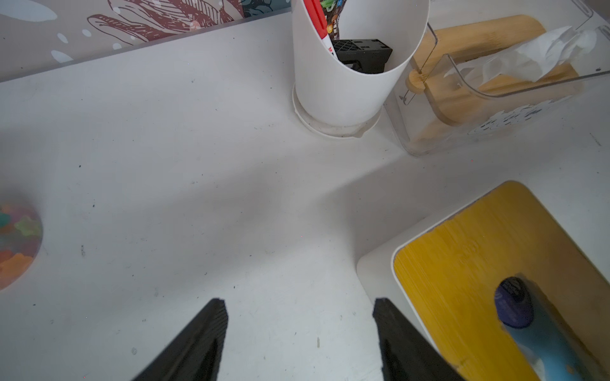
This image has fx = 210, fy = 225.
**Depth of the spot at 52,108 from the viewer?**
The range from the camera to the spot at 52,108 is 0.277 m.

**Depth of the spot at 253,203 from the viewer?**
The range from the camera to the spot at 253,203 is 0.246 m.

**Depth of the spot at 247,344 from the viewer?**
The range from the camera to the spot at 247,344 is 0.201 m.

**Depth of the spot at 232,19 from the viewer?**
The range from the camera to the spot at 232,19 is 0.372 m.

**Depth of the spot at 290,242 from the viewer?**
The range from the camera to the spot at 290,242 is 0.234 m.

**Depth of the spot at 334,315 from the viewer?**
The range from the camera to the spot at 334,315 is 0.213 m.

